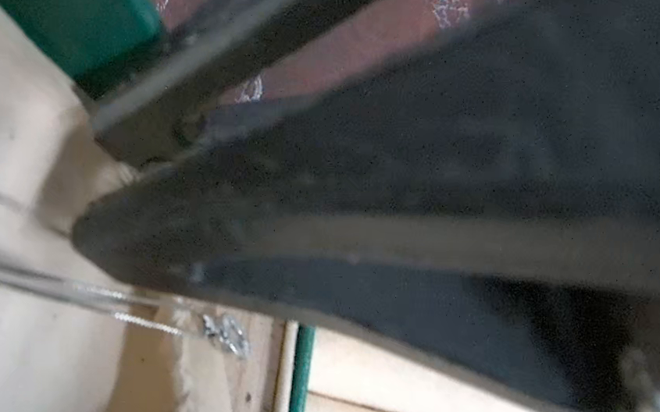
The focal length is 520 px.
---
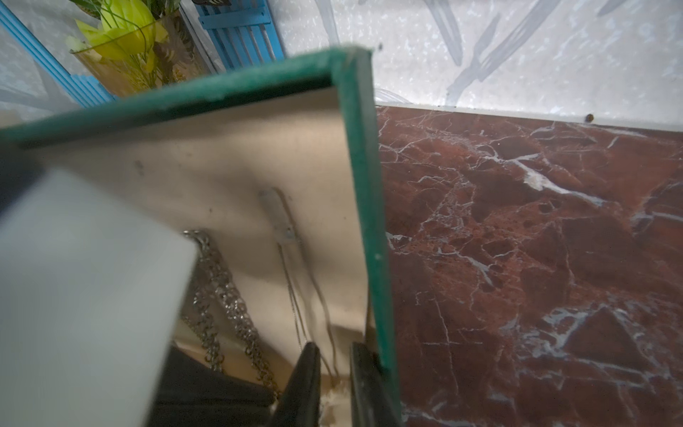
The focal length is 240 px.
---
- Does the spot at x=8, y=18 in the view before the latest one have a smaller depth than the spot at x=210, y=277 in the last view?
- yes
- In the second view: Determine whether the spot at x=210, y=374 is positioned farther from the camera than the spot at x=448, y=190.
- no
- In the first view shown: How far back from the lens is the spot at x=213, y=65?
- 6.5 centimetres
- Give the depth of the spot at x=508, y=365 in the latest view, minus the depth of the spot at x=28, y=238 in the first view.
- 10.5 centimetres
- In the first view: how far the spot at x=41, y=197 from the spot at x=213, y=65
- 3.4 centimetres
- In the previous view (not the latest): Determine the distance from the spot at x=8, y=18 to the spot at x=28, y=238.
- 3.0 centimetres
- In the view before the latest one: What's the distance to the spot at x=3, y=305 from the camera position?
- 6.8 centimetres
